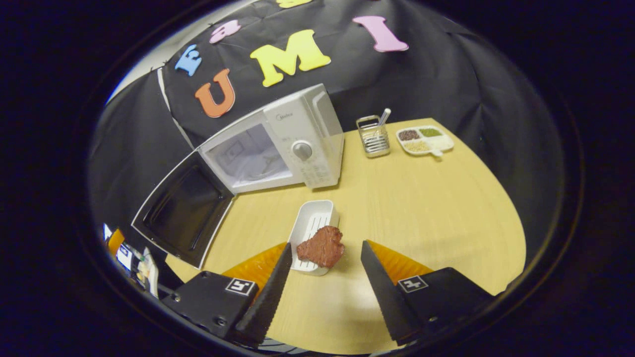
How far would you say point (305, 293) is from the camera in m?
0.20

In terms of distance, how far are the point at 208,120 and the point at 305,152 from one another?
2.931ft

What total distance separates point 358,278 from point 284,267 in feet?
0.50

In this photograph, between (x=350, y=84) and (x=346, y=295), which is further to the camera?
(x=350, y=84)

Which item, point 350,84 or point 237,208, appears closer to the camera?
point 237,208

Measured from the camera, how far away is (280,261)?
107 mm

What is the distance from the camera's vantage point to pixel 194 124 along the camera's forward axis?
77.0 cm

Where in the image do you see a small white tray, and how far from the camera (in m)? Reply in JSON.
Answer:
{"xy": [312, 223], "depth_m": 0.313}

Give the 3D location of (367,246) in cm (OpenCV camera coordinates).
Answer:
(4.5, 6.7, 13.3)

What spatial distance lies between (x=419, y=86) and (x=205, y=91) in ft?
3.83

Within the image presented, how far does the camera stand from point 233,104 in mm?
696

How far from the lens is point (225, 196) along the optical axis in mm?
467

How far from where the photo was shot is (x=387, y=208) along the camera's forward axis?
29.5 cm

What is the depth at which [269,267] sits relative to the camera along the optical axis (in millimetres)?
98

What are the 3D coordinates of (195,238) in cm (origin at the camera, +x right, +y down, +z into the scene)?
(-35.5, 18.2, 32.3)

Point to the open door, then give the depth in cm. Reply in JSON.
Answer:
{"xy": [186, 215], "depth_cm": 31.3}

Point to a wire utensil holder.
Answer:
(373, 135)

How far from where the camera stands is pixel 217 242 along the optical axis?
361mm

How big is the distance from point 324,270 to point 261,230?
20.8cm

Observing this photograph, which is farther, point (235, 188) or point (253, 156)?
point (253, 156)
